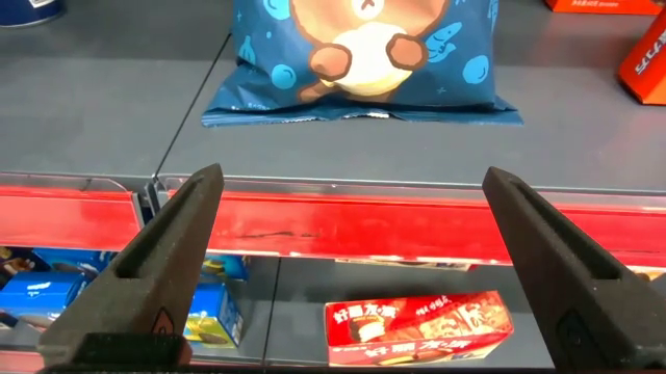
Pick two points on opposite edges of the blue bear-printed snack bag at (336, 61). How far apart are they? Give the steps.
True size ≈ 15.8 cm
Edge pixels: (239, 62), (492, 60)
Apparent size = √((492 - 239)² + (62 - 60)²) = 253 px
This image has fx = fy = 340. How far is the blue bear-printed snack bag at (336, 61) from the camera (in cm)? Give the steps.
Distance from the camera = focal length · true size / apparent size = 340 · 15.8 / 253 = 21.2 cm
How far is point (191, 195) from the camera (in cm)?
10.2
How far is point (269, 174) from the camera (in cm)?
20.1
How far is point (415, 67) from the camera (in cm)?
20.2
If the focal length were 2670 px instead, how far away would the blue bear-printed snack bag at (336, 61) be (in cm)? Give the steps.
Distance from the camera = focal length · true size / apparent size = 2670 · 15.8 / 253 = 166.7 cm
